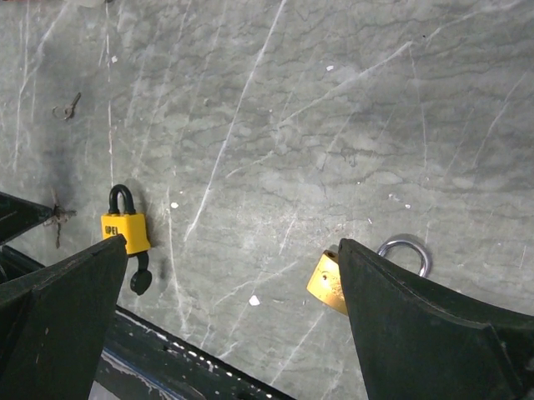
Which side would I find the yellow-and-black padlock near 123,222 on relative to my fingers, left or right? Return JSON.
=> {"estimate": "left"}
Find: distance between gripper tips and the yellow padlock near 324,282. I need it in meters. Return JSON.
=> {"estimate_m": 0.115}
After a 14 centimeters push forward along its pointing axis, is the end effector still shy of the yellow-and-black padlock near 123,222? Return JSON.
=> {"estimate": false}
